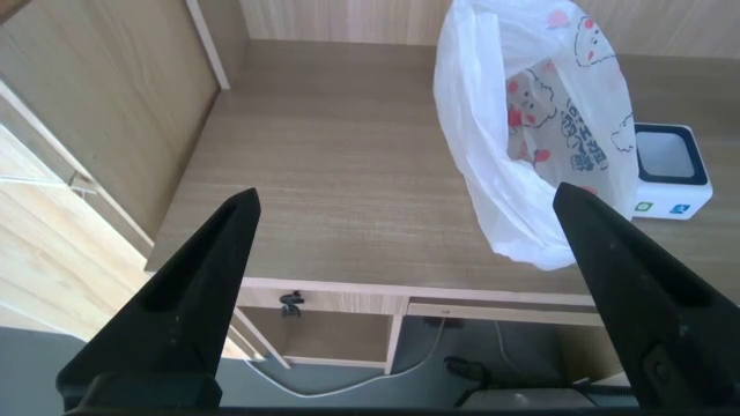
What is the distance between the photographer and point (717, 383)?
0.225 feet

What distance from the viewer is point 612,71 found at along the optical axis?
415mm

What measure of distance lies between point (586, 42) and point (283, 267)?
0.440 metres

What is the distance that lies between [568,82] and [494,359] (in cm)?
76.9

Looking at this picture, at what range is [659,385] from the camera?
0.082 meters

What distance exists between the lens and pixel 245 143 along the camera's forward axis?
1.736ft

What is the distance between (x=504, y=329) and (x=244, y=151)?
2.827 feet

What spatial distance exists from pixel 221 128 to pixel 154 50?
0.420ft

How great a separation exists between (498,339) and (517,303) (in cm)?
61.7

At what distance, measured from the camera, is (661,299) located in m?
0.081

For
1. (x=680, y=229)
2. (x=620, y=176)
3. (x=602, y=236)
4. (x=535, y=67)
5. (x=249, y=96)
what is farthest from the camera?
(x=249, y=96)

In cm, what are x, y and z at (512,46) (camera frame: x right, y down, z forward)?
(19.2, -22.0, 50.2)

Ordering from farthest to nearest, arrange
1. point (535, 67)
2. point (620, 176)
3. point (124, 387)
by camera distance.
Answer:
1. point (535, 67)
2. point (620, 176)
3. point (124, 387)

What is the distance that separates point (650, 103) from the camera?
588 millimetres

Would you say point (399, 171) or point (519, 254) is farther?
point (399, 171)

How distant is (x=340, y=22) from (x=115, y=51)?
1.173 feet

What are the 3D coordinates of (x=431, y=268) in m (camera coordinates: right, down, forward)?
(0.072, 0.060, 0.425)

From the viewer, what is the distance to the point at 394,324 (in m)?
0.639

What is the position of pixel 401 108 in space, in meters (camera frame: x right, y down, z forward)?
(0.052, -0.158, 0.573)

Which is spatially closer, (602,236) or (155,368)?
(155,368)

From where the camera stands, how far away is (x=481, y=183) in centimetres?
39.5

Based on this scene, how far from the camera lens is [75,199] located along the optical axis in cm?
37.9
